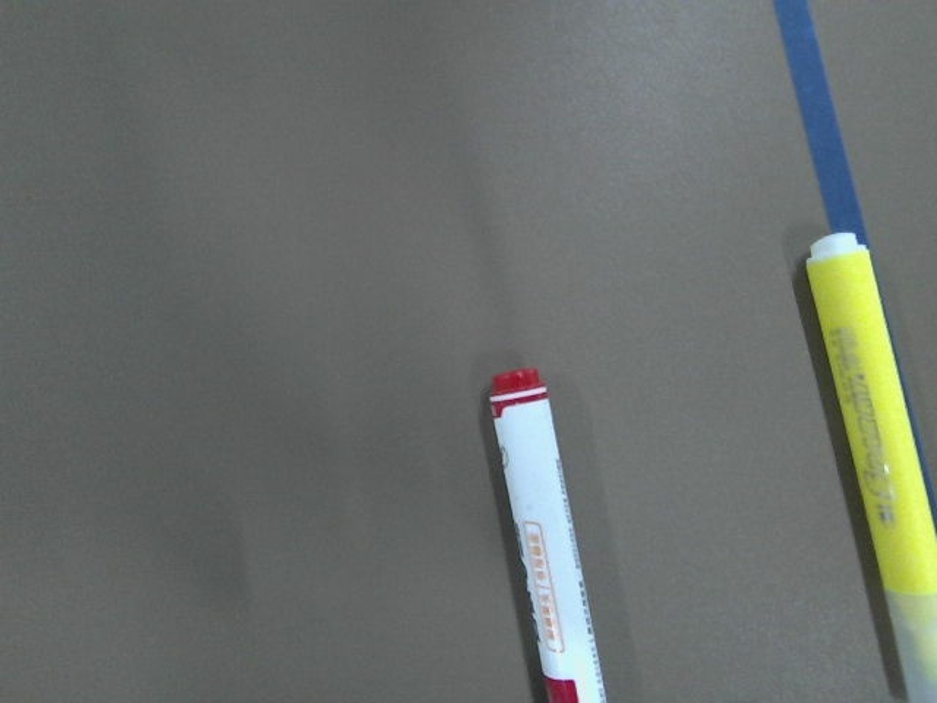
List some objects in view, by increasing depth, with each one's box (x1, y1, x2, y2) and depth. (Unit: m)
white red marker: [490, 369, 606, 703]; 0.167 m
yellow marker: [807, 233, 937, 703]; 0.171 m

